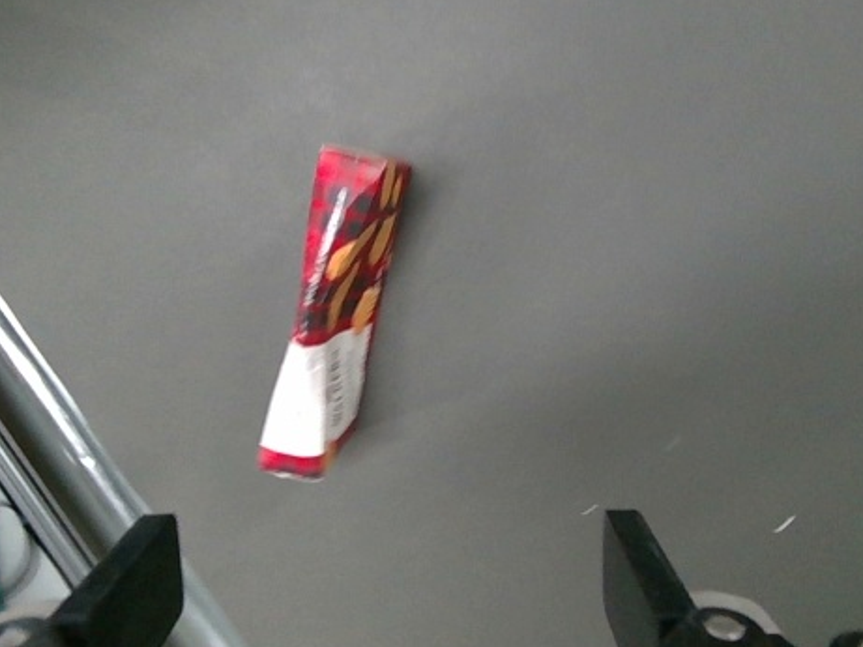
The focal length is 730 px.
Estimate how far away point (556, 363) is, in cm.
55.2
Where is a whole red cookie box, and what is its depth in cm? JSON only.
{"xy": [337, 307], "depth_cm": 48.9}
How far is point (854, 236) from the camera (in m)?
0.52
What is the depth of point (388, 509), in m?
0.58
